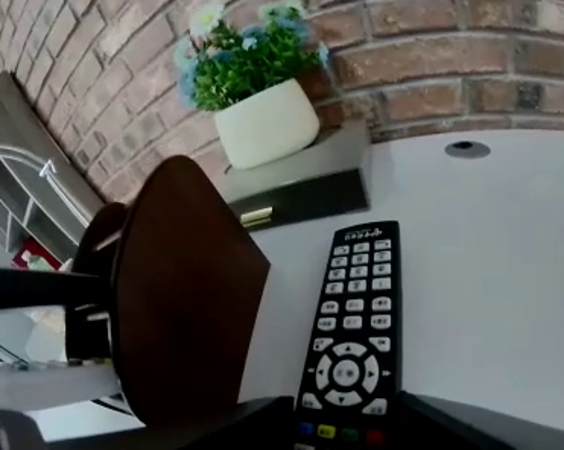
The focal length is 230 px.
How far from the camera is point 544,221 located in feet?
0.388

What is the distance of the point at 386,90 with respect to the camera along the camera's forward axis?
0.296 meters

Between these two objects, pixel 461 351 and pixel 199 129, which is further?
pixel 199 129

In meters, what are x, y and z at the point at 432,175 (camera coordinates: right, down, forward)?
(0.162, -0.063, 0.226)

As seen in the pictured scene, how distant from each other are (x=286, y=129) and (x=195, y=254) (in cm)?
18.8

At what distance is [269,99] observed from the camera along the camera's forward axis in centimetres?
26.2

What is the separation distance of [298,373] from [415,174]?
0.787ft

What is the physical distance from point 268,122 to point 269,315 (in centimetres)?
21.2

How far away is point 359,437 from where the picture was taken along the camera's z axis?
6.9cm

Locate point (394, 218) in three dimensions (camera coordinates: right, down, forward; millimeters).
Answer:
(102, -10, 199)

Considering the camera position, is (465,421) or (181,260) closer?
(465,421)

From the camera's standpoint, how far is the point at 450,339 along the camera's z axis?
98 mm

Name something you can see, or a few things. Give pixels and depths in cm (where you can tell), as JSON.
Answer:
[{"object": "grey block", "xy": [307, 180], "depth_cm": 22.2}, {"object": "brick wall", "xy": [493, 22]}]

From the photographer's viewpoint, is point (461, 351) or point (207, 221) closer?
point (461, 351)

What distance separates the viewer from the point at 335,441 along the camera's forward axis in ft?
0.238

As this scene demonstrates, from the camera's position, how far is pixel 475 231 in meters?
0.146

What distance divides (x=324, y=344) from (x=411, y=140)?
1.085ft

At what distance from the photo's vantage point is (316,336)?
0.350 ft
